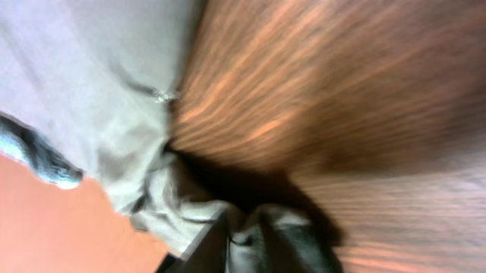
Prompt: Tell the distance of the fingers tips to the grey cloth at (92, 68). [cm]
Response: roughly 10.0 cm

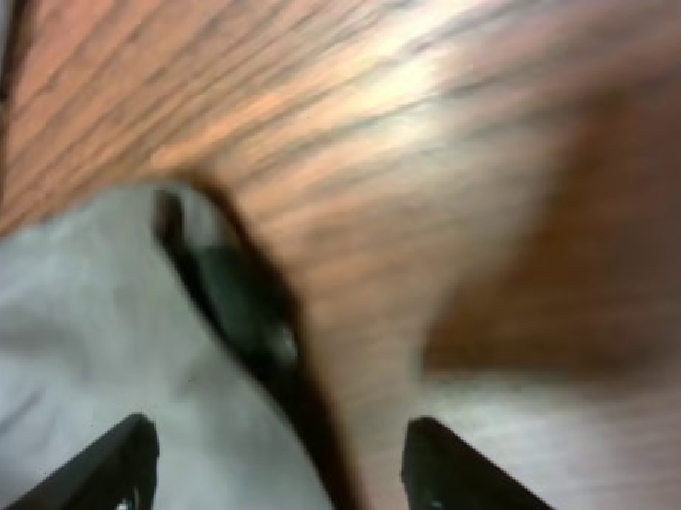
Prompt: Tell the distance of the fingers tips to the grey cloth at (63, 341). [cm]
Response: roughly 8.7 cm

